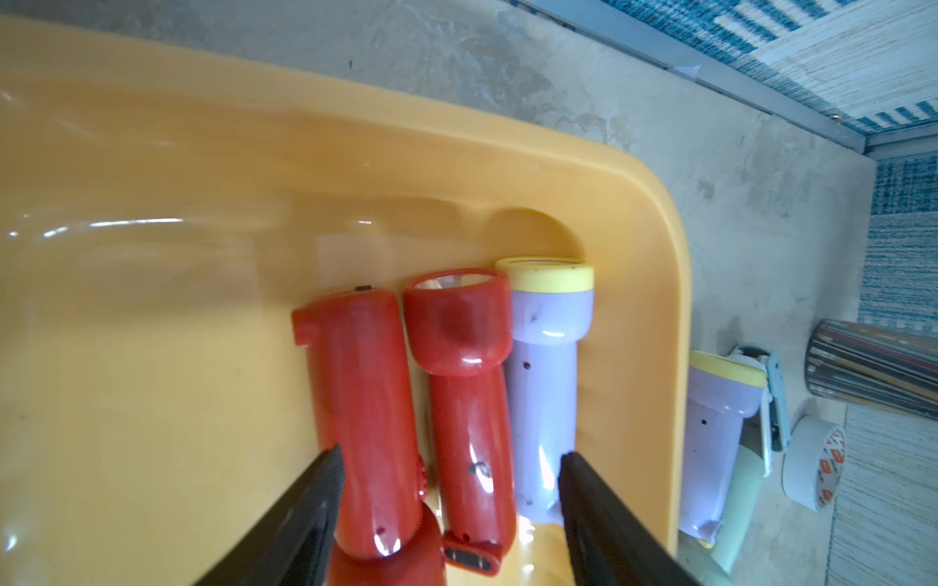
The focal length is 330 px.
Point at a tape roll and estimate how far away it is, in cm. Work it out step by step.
Pixel: (812, 467)
Edges: (801, 504), (825, 420)
Size in pixels = sqrt((825 - 801)^2 + (504 - 420)^2) = 87 px
True size: about 9.1 cm
Depth = focal length * true size / size in pixels = 330 * 9.1 / 87 = 34.5 cm
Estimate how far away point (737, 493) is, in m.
0.253
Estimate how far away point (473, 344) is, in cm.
11.5
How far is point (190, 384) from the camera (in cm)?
11.3
